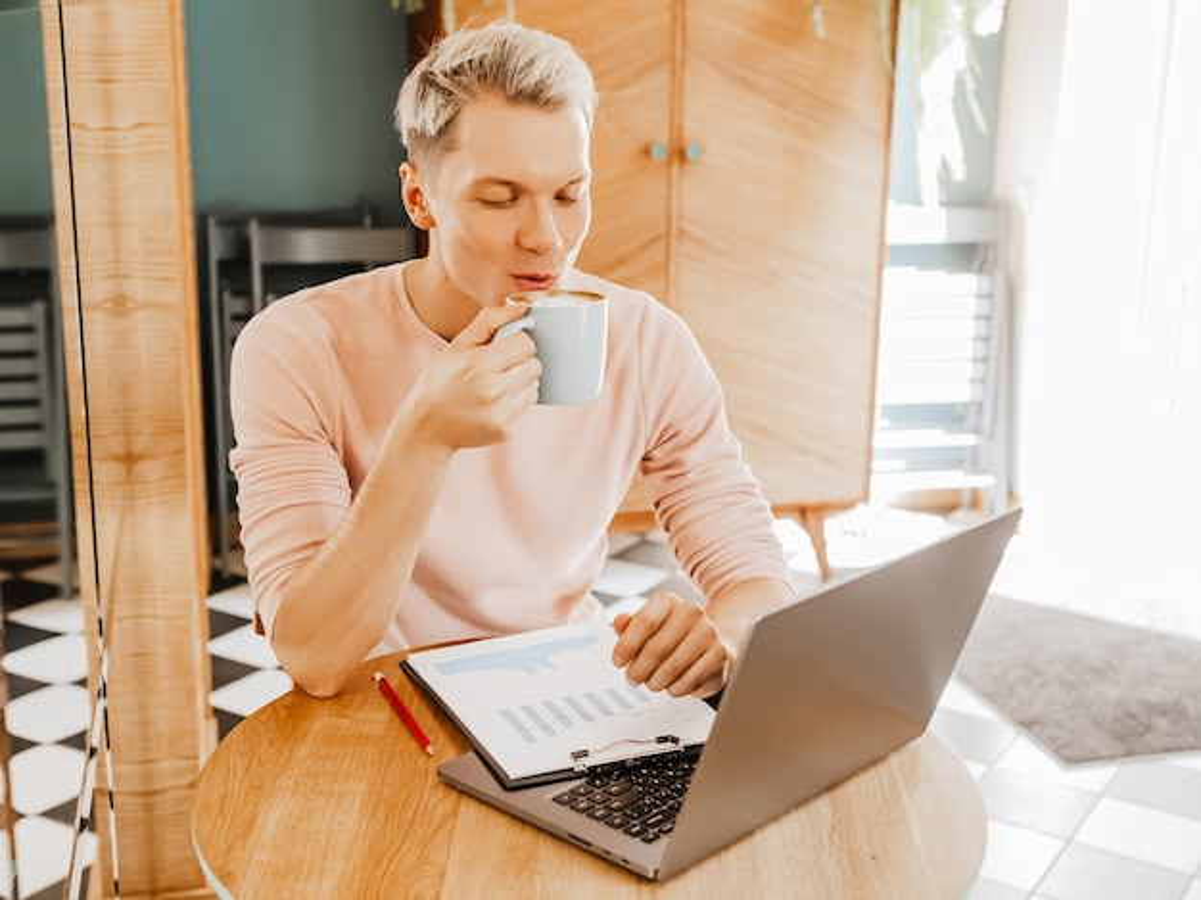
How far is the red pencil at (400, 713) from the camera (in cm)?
122.0
